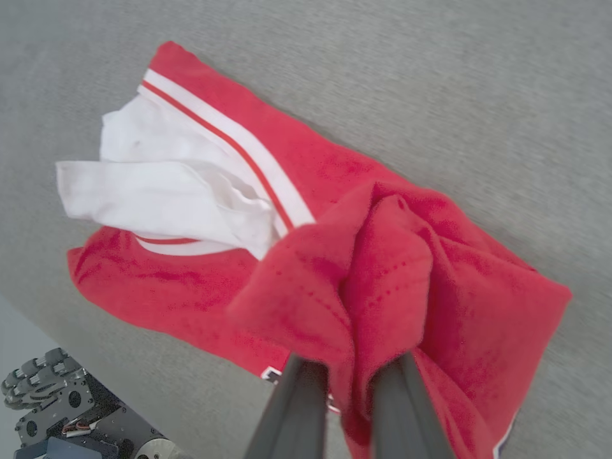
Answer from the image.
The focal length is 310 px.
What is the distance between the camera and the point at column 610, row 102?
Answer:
about 15.3 cm
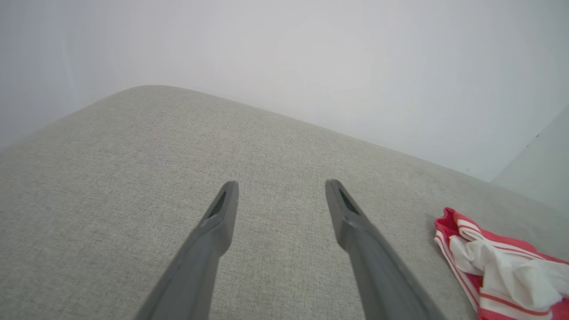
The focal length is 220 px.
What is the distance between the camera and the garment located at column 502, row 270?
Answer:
about 18.5 cm
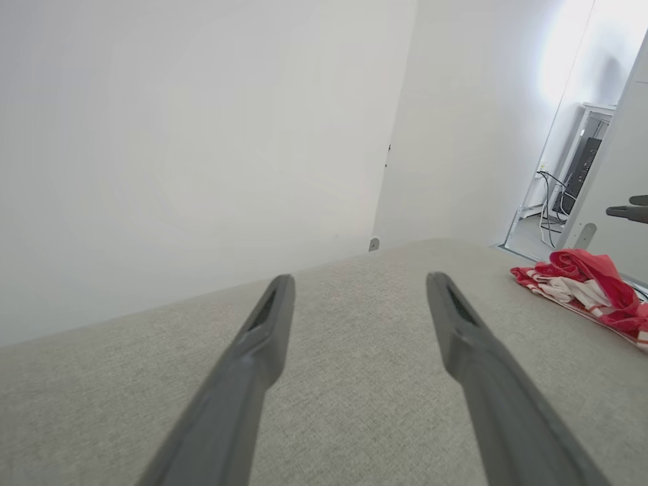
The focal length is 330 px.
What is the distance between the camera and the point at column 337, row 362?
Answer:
about 24.5 cm
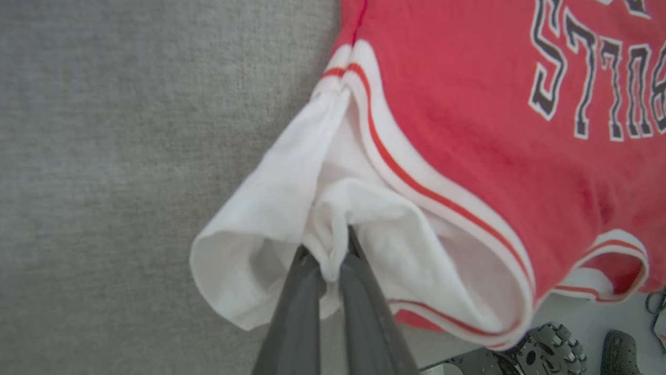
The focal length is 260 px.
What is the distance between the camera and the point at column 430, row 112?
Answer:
about 11.0 cm
